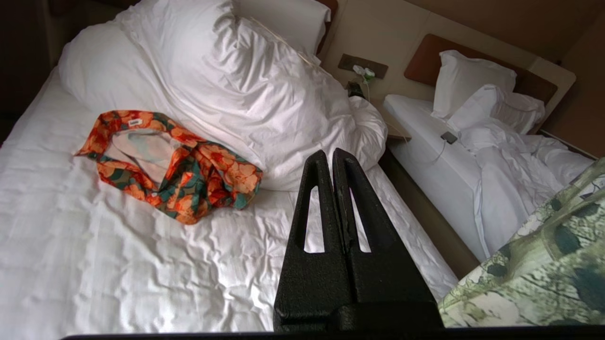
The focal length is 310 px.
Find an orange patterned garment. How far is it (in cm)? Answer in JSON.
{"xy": [189, 175], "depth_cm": 72.8}
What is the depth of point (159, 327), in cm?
54.5
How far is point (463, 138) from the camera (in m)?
1.685
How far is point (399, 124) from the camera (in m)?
1.857
